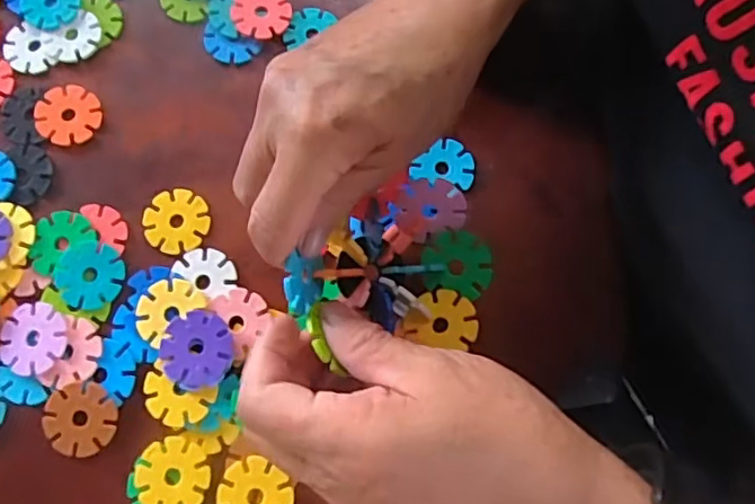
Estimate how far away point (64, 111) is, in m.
0.330
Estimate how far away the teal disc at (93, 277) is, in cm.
30.5
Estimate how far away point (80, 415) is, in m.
0.285
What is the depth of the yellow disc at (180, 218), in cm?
31.7
